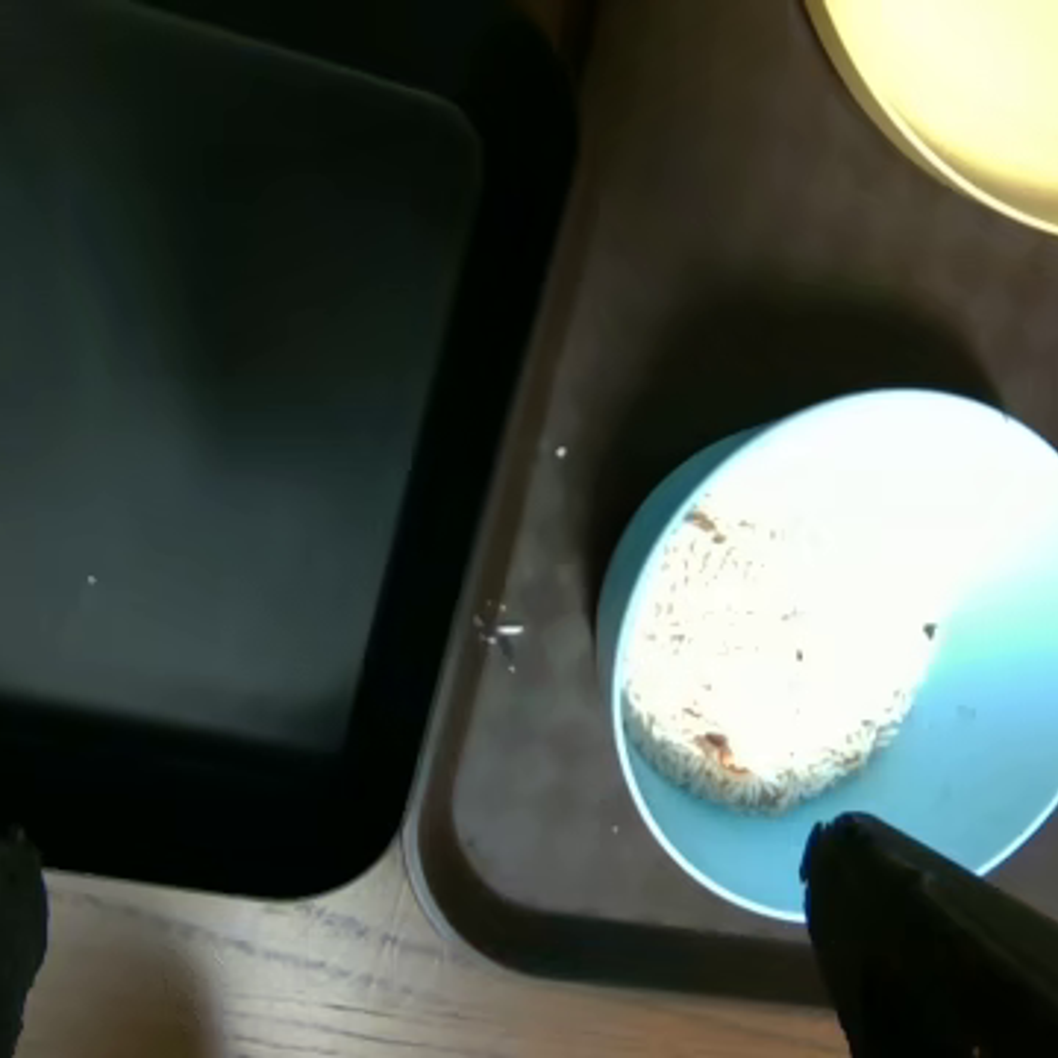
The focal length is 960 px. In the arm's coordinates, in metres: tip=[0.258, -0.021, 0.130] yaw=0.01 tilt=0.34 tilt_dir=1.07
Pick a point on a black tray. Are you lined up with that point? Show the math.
Black tray: pixel (36, 586)
Where the gripper would land: (314, 578)
Error right in the image: about -0.064 m
Error up in the image: about 0.000 m
Image right, in the arm's axes = (cos(yaw), sin(yaw)) = (cos(0.01), sin(0.01)) = (1.000, 0.010)
Image up, in the arm's axes = (-sin(yaw), cos(yaw)) = (-0.010, 1.000)
Move = error right * image right + error up * image up = -0.064 * (1.000, 0.010) + 0.000 * (-0.010, 1.000) = (-0.064, -0.001) m
Goal = tip + move = (0.258, -0.021) + (-0.064, -0.001) = (0.194, -0.022) m
Distance to move = sqrt((-0.064)^2 + (-0.001)^2) = 0.064 m
Lined up (within 0.02 m)? 0.064 >= 0.02, so no
